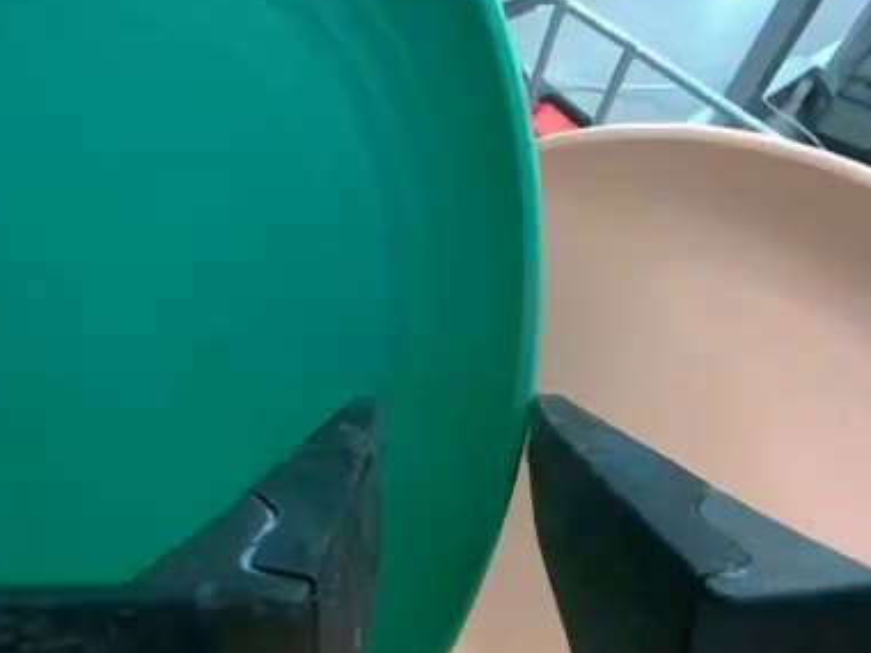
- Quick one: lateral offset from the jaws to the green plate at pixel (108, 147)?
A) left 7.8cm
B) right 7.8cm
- A)
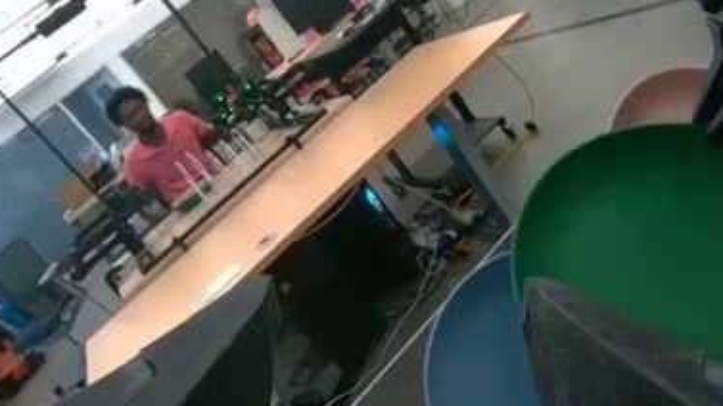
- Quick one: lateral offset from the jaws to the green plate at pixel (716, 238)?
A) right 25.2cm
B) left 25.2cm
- A)
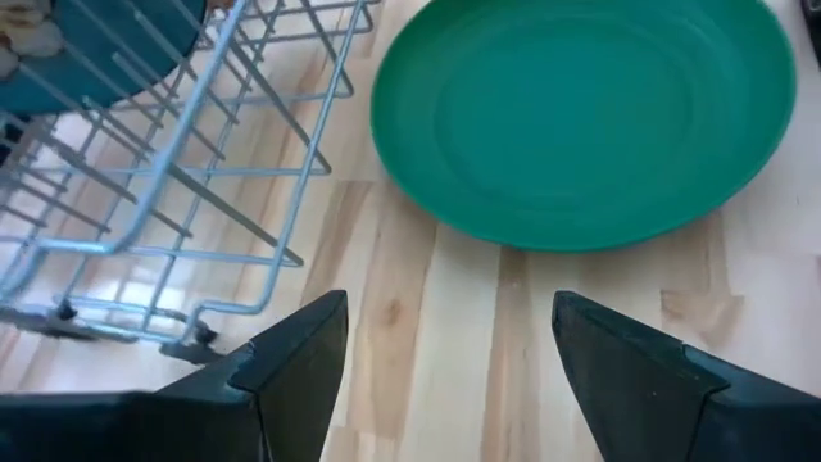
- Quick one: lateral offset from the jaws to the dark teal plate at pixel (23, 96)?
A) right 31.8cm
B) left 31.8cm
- B)
